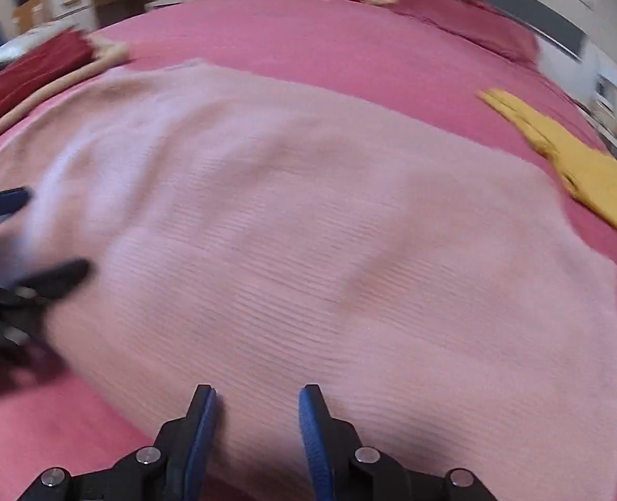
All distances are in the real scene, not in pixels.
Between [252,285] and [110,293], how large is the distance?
66mm

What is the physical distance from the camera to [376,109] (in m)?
0.224

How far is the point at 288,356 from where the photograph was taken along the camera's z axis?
114 mm

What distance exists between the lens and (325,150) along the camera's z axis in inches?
7.04

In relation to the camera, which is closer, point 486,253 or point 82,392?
point 82,392

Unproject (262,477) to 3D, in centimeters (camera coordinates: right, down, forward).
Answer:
(-1.4, 8.0, 9.4)

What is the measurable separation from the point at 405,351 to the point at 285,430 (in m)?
0.055

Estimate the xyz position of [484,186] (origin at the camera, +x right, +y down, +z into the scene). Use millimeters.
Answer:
(114, -45, 185)

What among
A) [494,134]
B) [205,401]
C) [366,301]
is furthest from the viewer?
[494,134]

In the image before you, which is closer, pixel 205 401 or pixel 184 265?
pixel 205 401

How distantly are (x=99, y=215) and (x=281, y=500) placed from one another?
0.534ft

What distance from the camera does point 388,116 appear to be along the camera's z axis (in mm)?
221

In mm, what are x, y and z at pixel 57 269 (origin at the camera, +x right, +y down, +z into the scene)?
(-121, 5, 123)

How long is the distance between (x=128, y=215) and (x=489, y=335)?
0.185 metres

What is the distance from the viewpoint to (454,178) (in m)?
0.182

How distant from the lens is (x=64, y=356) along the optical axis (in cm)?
11.2

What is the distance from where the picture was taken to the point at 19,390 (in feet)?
0.324

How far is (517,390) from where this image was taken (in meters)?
0.110

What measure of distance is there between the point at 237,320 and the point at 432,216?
0.110 metres

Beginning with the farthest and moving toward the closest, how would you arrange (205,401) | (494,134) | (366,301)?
(494,134)
(366,301)
(205,401)

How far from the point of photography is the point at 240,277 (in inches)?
5.09

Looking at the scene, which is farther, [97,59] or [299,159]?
[97,59]

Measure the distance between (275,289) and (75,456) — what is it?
116mm
